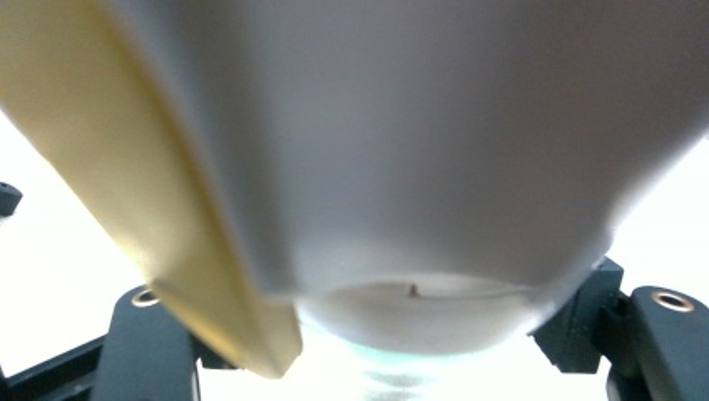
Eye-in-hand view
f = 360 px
viewer distance to the spot at (77,303) (millimeters) ... 224
